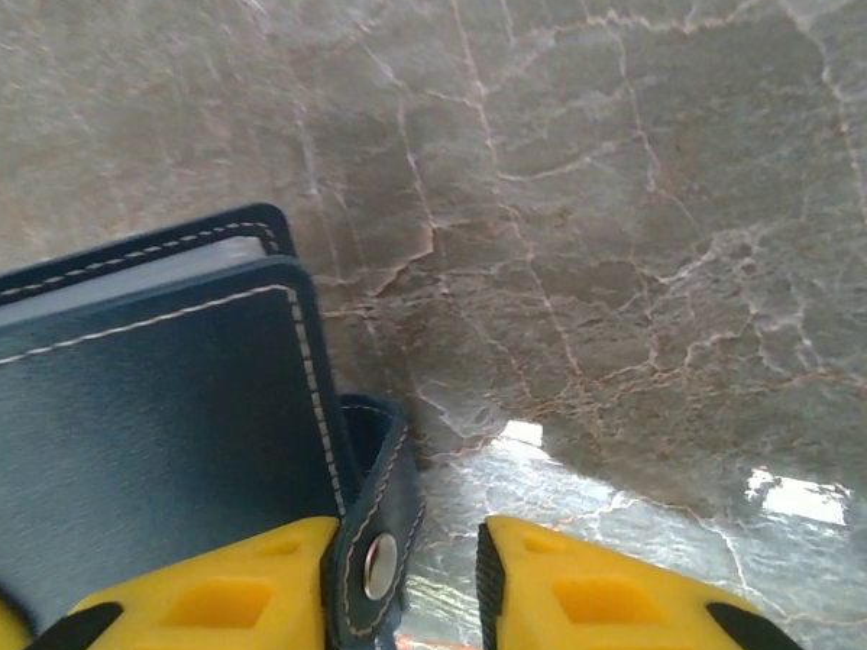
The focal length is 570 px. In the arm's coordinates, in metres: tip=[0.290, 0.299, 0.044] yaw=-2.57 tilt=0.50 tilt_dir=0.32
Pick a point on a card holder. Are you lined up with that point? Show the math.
Card holder: pixel (135, 430)
Where the gripper would land: (411, 541)
Offset right in the image ~ -0.032 m
Offset up in the image ~ 0.024 m
Image right, in the arm's axes = (cos(yaw), sin(yaw)) = (cos(-2.57), sin(-2.57)) = (-0.841, -0.541)
Image up, in the arm's axes = (-sin(yaw), cos(yaw)) = (0.541, -0.841)
Move = offset right * image right + offset up * image up = -0.032 * (-0.841, -0.541) + 0.024 * (0.541, -0.841) = (0.040, -0.003) m
Goal = tip + move = (0.290, 0.299) + (0.040, -0.003) = (0.330, 0.296) m
Length of the move = sqrt(0.040**2 + (-0.003)**2) = 0.040 m
Lined up (within 0.02 m)? 0.040 >= 0.02, so no
